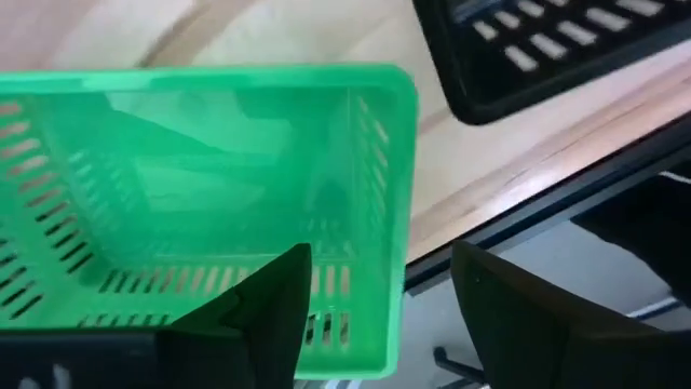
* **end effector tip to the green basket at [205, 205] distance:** 9 cm
